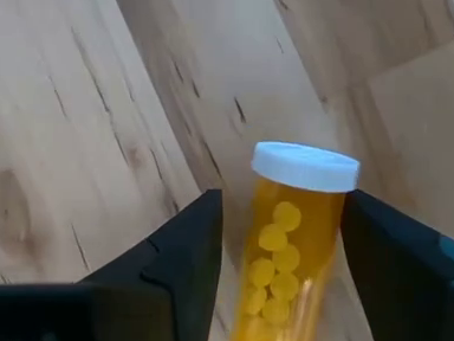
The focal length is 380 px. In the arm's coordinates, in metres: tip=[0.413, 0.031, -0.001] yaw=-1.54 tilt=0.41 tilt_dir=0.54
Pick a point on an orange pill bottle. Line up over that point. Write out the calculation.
Orange pill bottle: pixel (281, 243)
Spot straight below the gripper: (288, 203)
Gap right in the image ≈ 0.001 m
Gap up in the image ≈ -0.007 m
Image right, in the arm's axes = (cos(yaw), sin(yaw)) = (cos(-1.54), sin(-1.54)) = (0.031, -1.000)
Image up, in the arm's axes = (-sin(yaw), cos(yaw)) = (1.000, 0.031)
Move = gap right × image right + gap up × image up = 0.001 × (0.031, -1.000) + (-0.007) × (1.000, 0.031) = (-0.007, -0.001) m
Target = tip + move = (0.413, 0.031) + (-0.007, -0.001) = (0.406, 0.030) m
Distance to move = √((-0.007)² + (-0.001)²) = 0.007 m
Lined up before the move (within 0.02 m)? 0.007 < 0.02, so yes
